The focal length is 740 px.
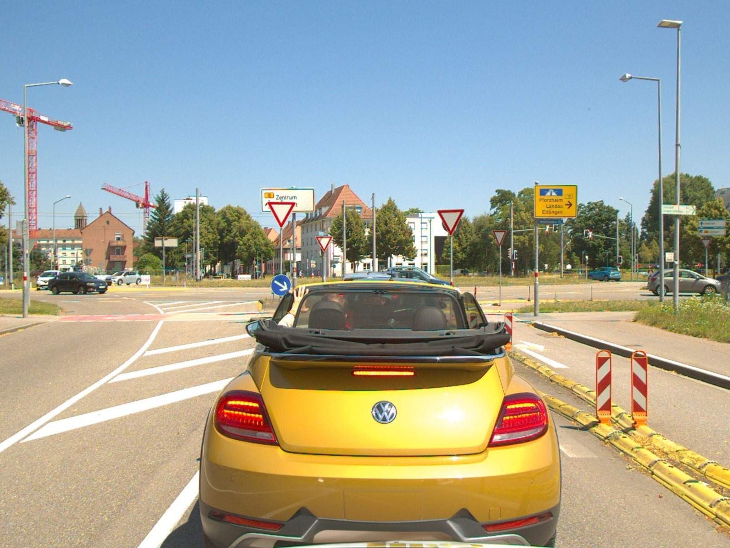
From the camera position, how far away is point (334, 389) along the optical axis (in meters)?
3.38

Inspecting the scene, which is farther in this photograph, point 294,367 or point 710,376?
point 710,376

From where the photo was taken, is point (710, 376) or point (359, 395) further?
point (710, 376)

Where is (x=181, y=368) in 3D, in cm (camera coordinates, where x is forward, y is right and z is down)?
(1199, -296, 145)

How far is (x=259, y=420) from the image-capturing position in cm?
350

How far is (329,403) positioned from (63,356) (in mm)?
12621

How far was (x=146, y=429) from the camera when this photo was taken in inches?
285

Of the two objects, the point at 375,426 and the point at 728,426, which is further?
the point at 728,426

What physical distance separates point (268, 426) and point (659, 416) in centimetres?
550

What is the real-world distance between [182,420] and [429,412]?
4.98m

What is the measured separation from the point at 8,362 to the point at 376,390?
40.5 ft

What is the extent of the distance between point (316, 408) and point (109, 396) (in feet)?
22.1

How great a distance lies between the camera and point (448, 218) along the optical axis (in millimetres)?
21527

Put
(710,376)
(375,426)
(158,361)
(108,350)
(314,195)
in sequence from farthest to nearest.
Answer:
(314,195)
(108,350)
(158,361)
(710,376)
(375,426)

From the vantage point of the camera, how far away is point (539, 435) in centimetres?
350

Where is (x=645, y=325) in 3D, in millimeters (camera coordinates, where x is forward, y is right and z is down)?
(18859, 7248, 1280)

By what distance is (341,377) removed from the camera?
3.46m

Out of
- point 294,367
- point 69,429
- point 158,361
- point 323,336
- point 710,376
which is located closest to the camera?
point 294,367

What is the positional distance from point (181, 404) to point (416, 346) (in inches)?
219

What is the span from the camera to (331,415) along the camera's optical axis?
330 centimetres

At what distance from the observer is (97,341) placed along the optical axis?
58.0ft

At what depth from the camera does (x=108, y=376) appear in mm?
11249

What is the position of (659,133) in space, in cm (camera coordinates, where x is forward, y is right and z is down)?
(3252, 1318, -600)
